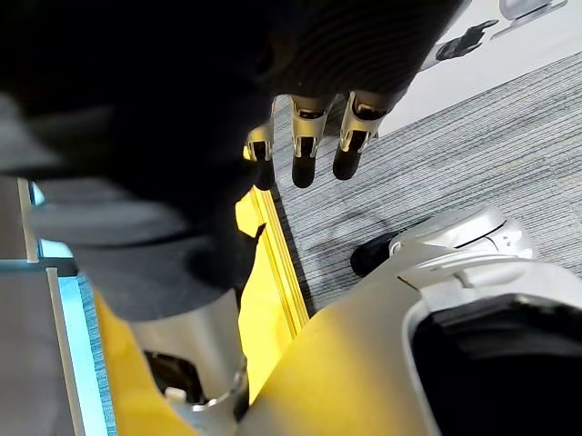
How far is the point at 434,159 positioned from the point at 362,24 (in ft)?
1.782

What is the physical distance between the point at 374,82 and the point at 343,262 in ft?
1.743

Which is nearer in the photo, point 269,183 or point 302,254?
point 269,183

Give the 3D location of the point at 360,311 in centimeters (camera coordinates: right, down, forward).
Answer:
(3.1, 3.3, 10.7)

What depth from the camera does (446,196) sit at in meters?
0.513

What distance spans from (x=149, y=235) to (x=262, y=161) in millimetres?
115

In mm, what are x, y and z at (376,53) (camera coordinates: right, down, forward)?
(24, -44, 68)

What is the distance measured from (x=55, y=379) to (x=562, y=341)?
3.224 feet

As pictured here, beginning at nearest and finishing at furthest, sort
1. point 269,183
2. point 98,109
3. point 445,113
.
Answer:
point 98,109 → point 269,183 → point 445,113

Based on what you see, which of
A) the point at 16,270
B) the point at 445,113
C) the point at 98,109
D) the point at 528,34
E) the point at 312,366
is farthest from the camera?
the point at 16,270

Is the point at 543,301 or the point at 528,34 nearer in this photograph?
the point at 543,301

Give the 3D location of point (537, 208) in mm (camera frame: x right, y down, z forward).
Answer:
(444, -36, 462)

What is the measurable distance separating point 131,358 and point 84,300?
0.500m

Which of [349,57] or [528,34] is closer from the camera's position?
[349,57]

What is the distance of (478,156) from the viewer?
49.3cm

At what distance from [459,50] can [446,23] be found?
15.44 inches

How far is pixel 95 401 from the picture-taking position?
0.754m

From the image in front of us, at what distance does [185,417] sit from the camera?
0.081 meters

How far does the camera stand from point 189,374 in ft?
0.241

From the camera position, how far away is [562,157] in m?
0.447

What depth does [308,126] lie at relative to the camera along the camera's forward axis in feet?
0.515

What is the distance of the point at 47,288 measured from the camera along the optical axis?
769 mm

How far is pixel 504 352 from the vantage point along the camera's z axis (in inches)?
4.46
